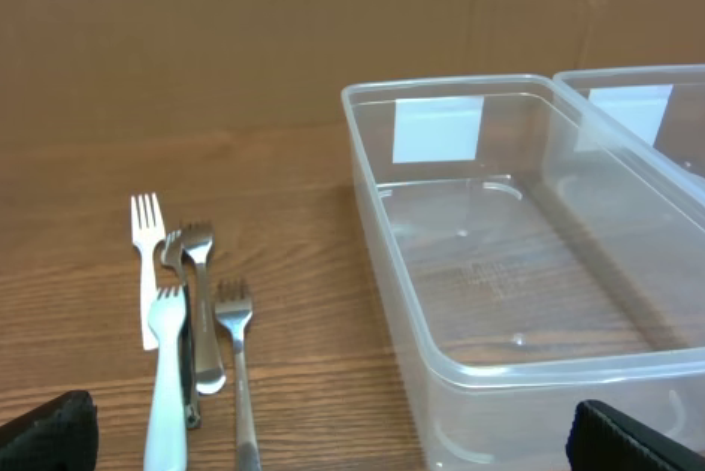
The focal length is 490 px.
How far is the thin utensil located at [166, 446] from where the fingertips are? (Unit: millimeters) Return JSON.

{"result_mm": 197}

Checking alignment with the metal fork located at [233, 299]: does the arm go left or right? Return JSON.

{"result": "left"}

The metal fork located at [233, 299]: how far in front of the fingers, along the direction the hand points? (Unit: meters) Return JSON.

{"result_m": 0.221}

